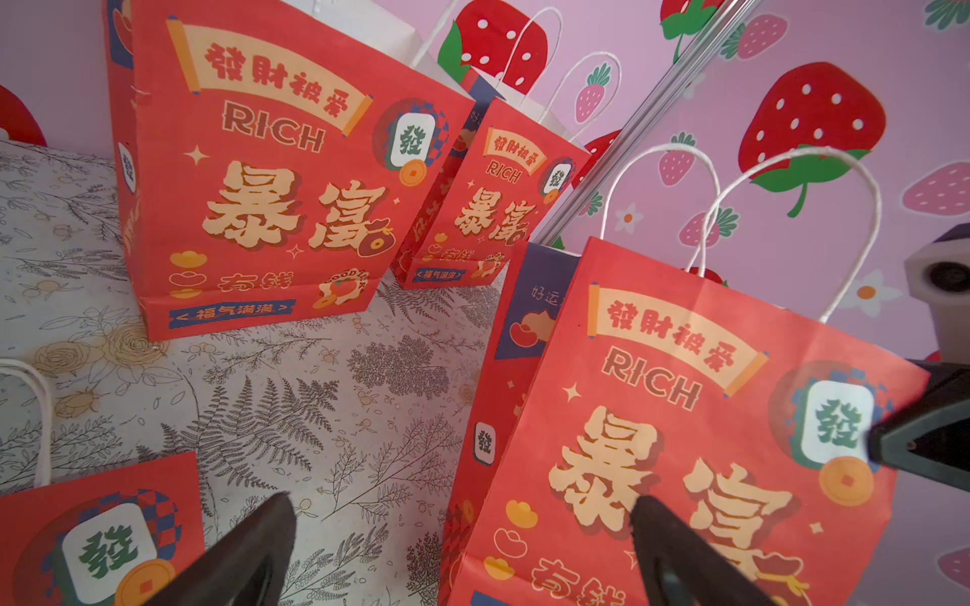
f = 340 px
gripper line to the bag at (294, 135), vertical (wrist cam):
up 3.4 in
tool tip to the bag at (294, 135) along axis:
7.2 in
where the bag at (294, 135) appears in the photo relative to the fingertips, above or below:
above
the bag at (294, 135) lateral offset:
left 4.6 in
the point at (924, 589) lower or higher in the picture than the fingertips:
lower
